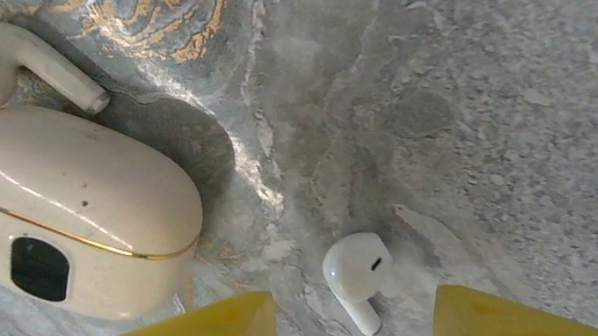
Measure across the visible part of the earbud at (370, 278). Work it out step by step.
Physical size ~ 1.6 cm
Opposite edges: (339, 299), (392, 264)
Apparent size = sqrt((392 - 339)**2 + (299 - 264)**2) = 64 px
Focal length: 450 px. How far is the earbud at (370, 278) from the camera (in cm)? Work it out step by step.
Depth = focal length * physical size / apparent size = 450 * 1.6 / 64 = 11.2 cm
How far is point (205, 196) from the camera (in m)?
0.11
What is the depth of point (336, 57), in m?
0.09
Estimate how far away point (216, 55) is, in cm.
9.5
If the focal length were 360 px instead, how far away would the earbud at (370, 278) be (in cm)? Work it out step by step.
Depth = focal length * physical size / apparent size = 360 * 1.6 / 64 = 9.0 cm
